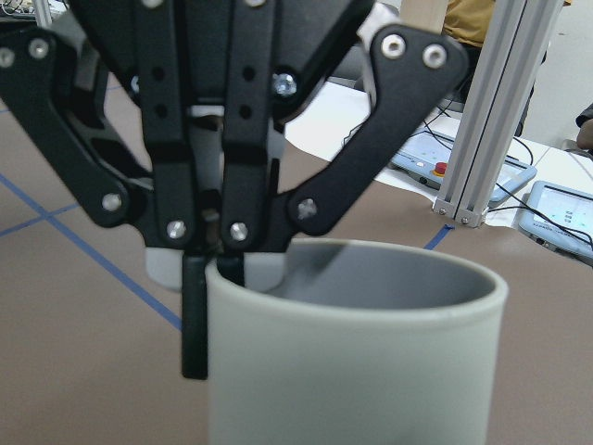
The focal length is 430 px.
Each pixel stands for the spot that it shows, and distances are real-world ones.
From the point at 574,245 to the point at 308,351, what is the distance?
76.6cm

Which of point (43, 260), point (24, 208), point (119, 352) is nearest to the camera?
point (119, 352)

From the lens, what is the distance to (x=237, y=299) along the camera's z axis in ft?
0.357

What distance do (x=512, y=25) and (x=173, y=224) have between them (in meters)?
0.481

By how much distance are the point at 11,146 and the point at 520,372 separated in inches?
31.13

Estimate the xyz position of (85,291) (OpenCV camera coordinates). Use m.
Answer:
(-0.221, 0.073, 0.446)

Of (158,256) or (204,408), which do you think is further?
(204,408)

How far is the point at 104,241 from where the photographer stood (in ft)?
1.697

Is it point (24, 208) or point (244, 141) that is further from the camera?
point (24, 208)

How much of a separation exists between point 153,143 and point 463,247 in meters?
0.506

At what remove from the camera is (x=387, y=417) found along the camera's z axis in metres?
0.103

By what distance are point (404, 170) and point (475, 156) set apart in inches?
15.91

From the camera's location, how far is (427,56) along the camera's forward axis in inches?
4.36

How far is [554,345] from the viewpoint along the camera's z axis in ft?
1.405

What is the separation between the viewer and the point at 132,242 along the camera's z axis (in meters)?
0.520

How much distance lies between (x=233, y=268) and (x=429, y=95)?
7.4cm

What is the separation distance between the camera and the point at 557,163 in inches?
41.45

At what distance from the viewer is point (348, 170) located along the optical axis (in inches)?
4.70

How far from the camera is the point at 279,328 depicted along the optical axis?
0.338 feet

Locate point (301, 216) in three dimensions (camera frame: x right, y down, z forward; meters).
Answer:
(0.001, -0.001, 0.124)

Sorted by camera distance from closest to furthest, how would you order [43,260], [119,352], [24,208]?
[119,352], [43,260], [24,208]

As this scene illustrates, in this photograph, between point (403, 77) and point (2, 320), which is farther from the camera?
point (2, 320)

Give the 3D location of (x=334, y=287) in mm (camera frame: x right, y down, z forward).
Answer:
(15, 27, 172)
